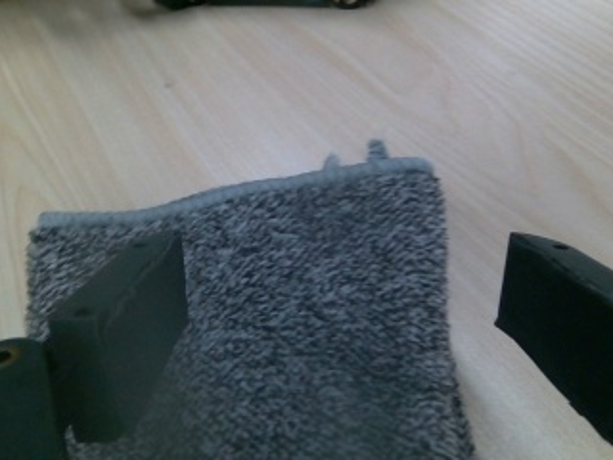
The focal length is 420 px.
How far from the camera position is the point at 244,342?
0.118 metres

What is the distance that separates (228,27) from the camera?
0.736 feet

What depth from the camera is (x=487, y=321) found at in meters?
0.135

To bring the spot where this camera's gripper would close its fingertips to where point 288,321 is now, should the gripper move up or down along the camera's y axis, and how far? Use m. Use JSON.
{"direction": "down", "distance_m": 0.020}

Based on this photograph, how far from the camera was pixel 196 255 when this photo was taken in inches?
5.09

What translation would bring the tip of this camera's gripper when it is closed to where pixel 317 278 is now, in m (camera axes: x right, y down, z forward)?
(-0.006, 0.008, 0.011)

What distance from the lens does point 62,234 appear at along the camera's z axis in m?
0.131

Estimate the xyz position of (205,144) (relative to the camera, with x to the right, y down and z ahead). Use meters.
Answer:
(-0.045, -0.038, 0.184)

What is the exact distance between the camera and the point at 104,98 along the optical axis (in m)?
0.206

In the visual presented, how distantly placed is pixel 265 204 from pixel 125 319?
0.073 m

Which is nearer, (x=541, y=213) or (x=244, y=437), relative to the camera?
(x=244, y=437)

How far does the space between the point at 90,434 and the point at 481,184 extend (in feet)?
0.489

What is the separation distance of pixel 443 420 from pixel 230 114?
0.151 metres

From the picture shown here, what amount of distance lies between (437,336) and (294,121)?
11.4 cm

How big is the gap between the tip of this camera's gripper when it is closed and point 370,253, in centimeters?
1.7

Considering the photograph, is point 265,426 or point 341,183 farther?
point 341,183

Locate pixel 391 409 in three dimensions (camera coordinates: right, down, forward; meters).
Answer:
(0.022, 0.047, 0.109)

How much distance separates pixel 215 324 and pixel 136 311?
5.3cm

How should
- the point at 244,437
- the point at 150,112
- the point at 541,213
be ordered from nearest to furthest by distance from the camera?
the point at 244,437 → the point at 541,213 → the point at 150,112

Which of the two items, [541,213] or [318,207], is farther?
[541,213]

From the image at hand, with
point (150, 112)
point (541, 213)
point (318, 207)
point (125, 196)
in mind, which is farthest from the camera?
point (150, 112)

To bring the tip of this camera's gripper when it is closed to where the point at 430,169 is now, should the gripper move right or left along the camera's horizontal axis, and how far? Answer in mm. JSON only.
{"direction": "right", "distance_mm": 30}

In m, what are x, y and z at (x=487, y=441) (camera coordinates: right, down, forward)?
(0.052, 0.061, 0.119)

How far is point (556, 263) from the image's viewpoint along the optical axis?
0.075 m

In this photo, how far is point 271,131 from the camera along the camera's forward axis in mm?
185

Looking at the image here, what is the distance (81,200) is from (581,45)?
237 millimetres

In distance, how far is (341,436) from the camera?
0.352 feet
